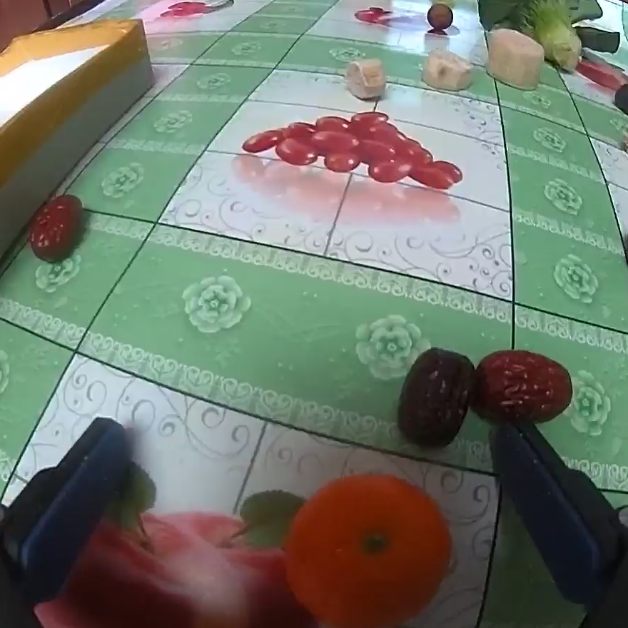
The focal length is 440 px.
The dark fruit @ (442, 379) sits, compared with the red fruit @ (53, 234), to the right in the photo.
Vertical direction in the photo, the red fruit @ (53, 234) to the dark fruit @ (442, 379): down.
